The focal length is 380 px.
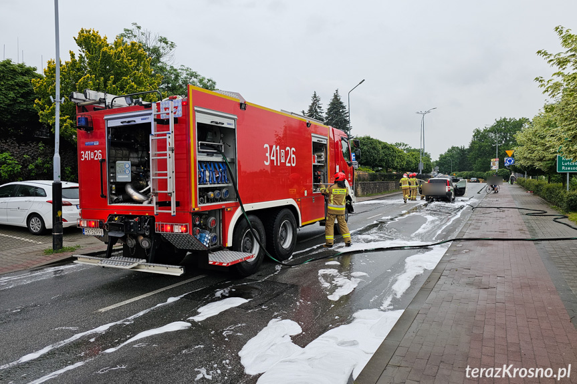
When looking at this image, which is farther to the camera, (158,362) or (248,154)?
(248,154)

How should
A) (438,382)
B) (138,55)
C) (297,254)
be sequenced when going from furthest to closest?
(138,55) → (297,254) → (438,382)

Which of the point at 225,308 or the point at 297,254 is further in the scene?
the point at 297,254

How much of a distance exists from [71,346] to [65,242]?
681 centimetres

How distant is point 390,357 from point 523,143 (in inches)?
1437

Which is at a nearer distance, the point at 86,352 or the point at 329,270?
the point at 86,352

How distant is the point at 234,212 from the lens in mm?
6145

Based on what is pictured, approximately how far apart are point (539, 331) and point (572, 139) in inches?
268

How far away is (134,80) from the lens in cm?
1572

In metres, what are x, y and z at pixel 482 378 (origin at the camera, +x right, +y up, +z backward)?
(1.55, -1.50, -3.03)

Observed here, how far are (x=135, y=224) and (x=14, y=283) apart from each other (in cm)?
256

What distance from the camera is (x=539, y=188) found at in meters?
26.0

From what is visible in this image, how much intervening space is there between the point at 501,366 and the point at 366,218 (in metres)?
12.3

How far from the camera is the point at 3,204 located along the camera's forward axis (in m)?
11.1

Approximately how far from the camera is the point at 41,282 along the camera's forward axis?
633 cm

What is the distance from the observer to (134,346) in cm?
388

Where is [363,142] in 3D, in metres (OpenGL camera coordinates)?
(7.81, 5.16, -39.50)

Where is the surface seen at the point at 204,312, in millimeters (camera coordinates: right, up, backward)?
(-1078, -1540, -4848)

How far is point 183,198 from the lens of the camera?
208 inches

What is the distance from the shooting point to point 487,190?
36062 millimetres

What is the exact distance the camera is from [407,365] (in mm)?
3260

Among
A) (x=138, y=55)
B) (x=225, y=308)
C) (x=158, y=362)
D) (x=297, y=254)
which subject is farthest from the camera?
(x=138, y=55)

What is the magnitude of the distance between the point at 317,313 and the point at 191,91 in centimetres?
344
